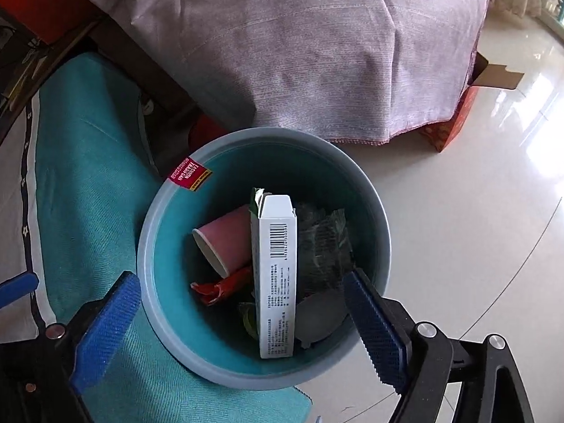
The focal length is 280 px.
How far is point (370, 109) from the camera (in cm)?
24.9
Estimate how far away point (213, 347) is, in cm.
24.9
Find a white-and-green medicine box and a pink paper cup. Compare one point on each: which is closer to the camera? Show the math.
White-and-green medicine box: pixel (276, 274), depth ≈ 23.4 cm
Pink paper cup: pixel (226, 240), depth ≈ 29.3 cm
Depths: 23.4 < 29.3
Answer: white-and-green medicine box
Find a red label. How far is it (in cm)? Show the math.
Position in the image: (190, 174)
Opposite edges: (182, 187), (198, 163)
Size in pixels = √((198 - 182)² + (187 - 163)²) = 29 px
Actual size ≈ 3.1 cm
Distance from the camera = focal length · actual size / size in pixels = 280 · 3.1 / 29 = 29.9 cm
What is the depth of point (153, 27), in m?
0.350
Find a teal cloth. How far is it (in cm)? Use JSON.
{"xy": [100, 188], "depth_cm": 27.6}
